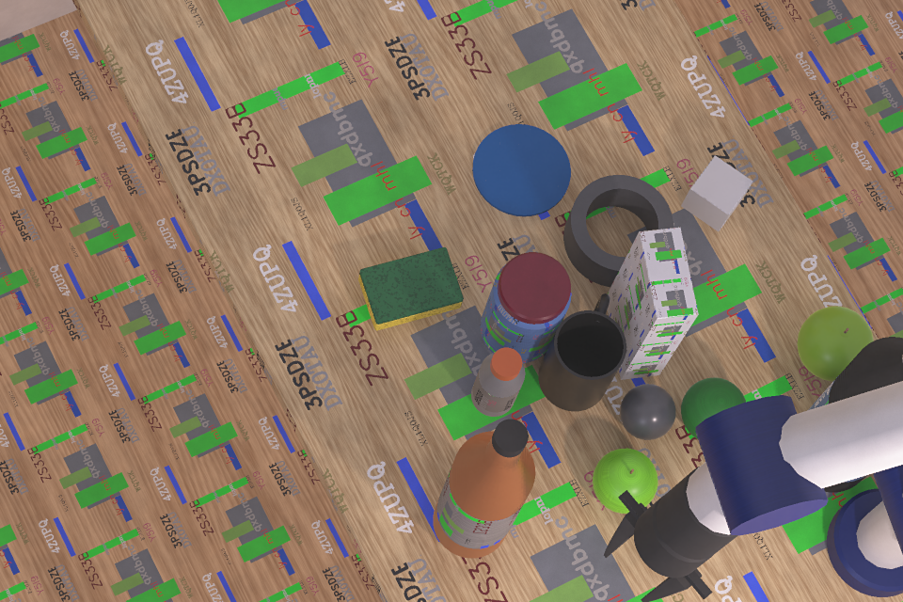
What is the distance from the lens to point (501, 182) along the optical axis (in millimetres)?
2283

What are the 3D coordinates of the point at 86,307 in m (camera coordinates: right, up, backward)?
(-0.530, -0.009, -3.142)

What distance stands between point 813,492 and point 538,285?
508 millimetres

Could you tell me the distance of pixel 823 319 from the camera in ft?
7.231

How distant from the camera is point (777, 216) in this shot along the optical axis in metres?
2.309

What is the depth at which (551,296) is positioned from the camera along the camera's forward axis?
6.915ft

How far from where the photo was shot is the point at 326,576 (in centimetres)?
304.5

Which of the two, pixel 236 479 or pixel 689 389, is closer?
pixel 689 389

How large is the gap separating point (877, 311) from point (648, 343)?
123.9 centimetres

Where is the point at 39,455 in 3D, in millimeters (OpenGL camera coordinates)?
(-582, -218, -3060)

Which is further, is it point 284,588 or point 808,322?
point 284,588

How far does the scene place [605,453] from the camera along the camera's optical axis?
7.209ft

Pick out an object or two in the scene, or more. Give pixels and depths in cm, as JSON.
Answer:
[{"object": "bottle", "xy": [498, 382], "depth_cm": 211.6}, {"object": "coaster", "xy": [521, 170], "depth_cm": 229.0}]

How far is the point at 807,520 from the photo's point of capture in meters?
2.196

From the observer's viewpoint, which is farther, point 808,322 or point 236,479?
point 236,479

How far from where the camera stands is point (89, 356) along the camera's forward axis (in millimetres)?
3117

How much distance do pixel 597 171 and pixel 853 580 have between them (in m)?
0.505

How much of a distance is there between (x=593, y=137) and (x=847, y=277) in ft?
3.545
